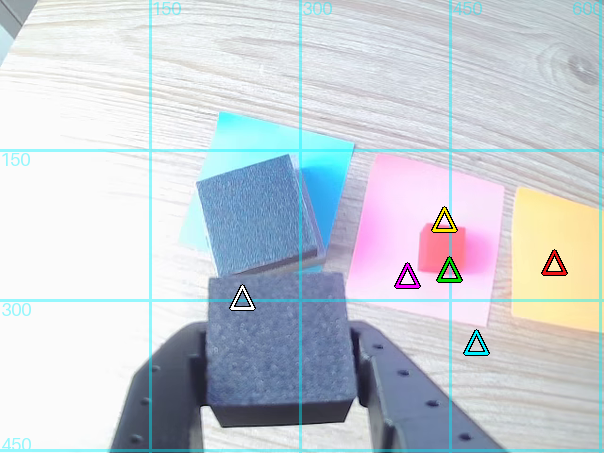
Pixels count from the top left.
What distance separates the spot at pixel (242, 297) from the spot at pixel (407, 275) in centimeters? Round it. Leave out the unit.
22
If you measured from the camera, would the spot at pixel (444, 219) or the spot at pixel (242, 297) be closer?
spot at pixel (242, 297)
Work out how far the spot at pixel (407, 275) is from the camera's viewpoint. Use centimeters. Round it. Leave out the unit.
30
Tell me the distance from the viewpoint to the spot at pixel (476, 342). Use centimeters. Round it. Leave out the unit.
29
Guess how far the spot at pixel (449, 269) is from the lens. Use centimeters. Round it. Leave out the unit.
29
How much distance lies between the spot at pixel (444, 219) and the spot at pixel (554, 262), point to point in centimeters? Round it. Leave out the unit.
10
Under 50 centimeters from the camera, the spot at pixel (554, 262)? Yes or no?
yes
